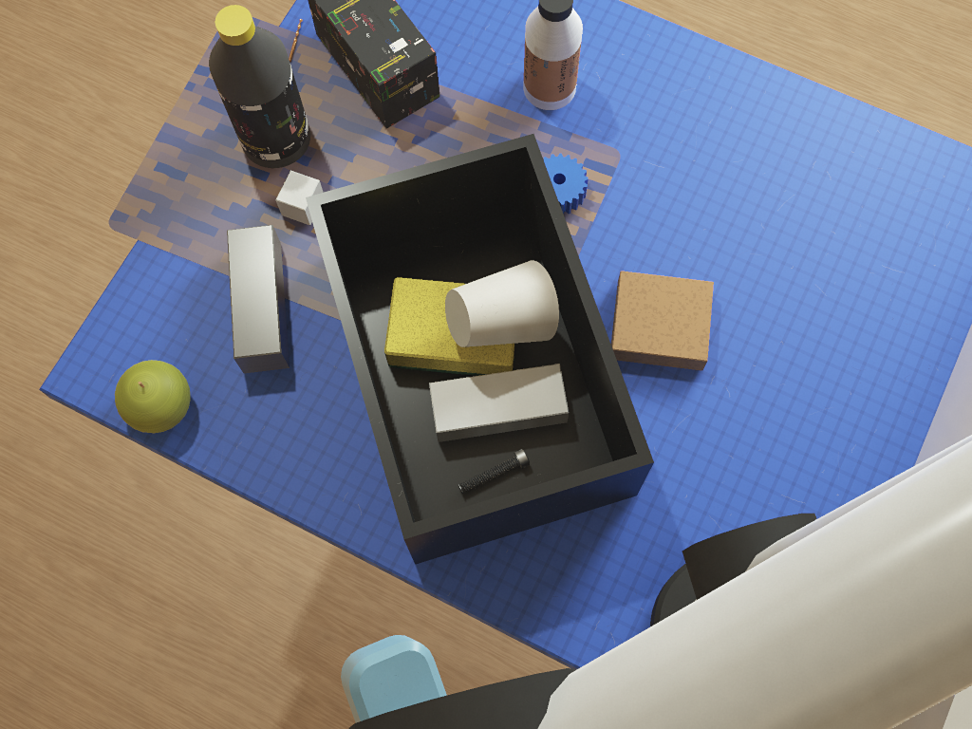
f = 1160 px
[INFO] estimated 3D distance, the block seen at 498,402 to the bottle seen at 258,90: 13.2 in
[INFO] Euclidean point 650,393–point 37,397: 50.3 in
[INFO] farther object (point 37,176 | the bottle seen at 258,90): Point 37,176
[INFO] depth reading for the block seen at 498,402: 39.4 in
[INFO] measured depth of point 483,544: 39.2 in
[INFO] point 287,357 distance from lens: 41.0 in
